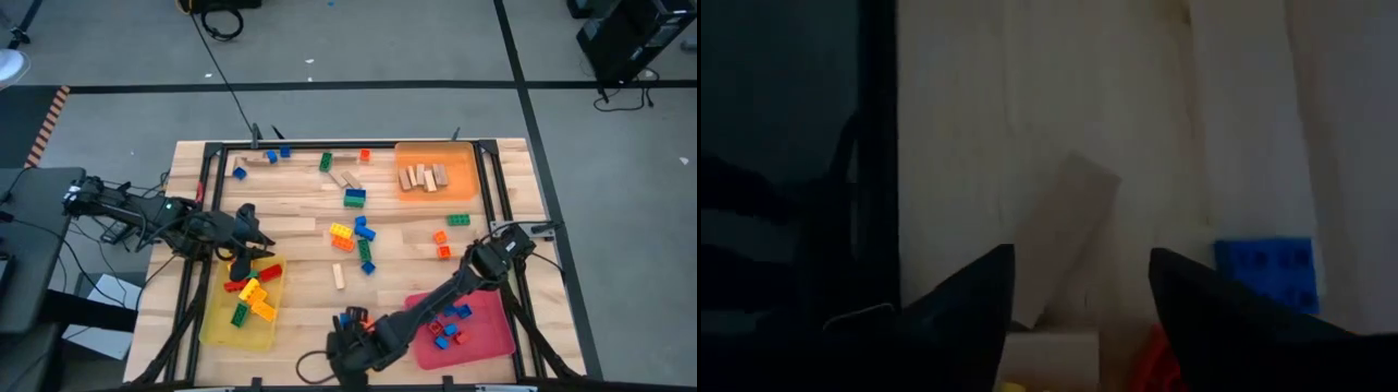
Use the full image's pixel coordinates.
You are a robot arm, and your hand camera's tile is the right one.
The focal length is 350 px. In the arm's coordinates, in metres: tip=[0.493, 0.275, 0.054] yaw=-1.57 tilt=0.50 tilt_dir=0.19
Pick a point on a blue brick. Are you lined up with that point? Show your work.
Blue brick: pixel (1265, 270)
Spot straight below the gripper: (1088, 252)
Offset right in the picture ≈ 0.069 m
Offset up in the picture ≈ -0.006 m
Picture right, in the arm's axes = (cos(yaw), sin(yaw)) = (cos(-1.57), sin(-1.57)) = (0.001, -1.000)
Picture up, in the arm's axes = (-sin(yaw), cos(yaw)) = (1.000, 0.001)
Move = offset right × picture right + offset up × picture up = 0.069 × (0.001, -1.000) + (-0.006) × (1.000, 0.001) = (-0.006, -0.069) m
Goal = tip + move = (0.493, 0.275) + (-0.006, -0.069) = (0.487, 0.206) m
Distance to move = √((-0.006)² + (-0.069)²) = 0.069 m
Lined up (within 0.02 m)? 0.069 ≥ 0.02, so no
